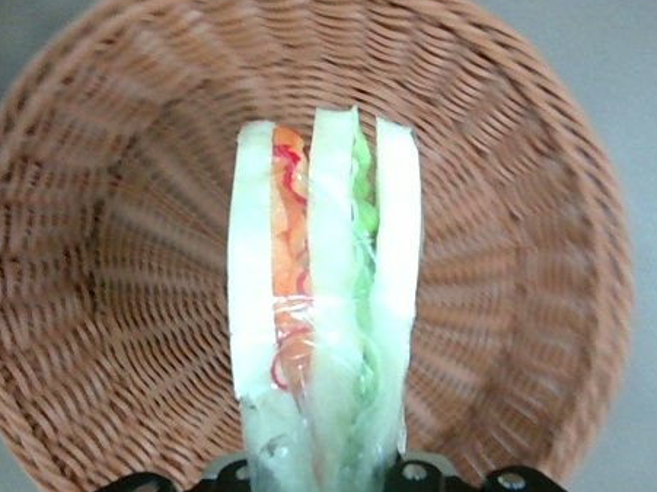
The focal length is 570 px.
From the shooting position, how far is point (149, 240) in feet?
0.961

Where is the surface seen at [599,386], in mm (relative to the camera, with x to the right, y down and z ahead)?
(120, 62, 240)

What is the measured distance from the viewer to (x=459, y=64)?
237 millimetres

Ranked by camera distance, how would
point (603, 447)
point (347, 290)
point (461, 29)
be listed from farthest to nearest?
point (603, 447)
point (461, 29)
point (347, 290)

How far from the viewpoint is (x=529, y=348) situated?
0.272 meters

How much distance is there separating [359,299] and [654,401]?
262 mm

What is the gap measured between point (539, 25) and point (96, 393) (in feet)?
0.953

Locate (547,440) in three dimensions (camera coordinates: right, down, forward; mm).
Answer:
(101, 90, 252)

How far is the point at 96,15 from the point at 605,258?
0.762 ft

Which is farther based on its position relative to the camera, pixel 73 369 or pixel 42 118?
pixel 73 369

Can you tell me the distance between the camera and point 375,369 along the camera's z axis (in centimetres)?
11.6

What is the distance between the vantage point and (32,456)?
0.884ft

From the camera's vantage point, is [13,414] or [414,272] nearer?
[414,272]

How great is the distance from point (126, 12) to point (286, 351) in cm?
18.2

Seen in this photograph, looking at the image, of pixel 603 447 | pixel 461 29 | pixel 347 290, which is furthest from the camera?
pixel 603 447

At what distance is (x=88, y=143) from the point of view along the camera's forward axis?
273mm

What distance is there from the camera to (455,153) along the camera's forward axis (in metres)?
0.271

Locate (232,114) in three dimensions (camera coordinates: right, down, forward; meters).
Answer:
(-0.046, -0.064, 0.278)

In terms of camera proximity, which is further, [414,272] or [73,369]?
[73,369]

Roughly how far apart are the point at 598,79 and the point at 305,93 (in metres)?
0.147

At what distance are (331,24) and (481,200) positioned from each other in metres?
0.108

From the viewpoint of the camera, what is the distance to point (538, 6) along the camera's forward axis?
0.885 ft

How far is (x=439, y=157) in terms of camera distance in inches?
10.67
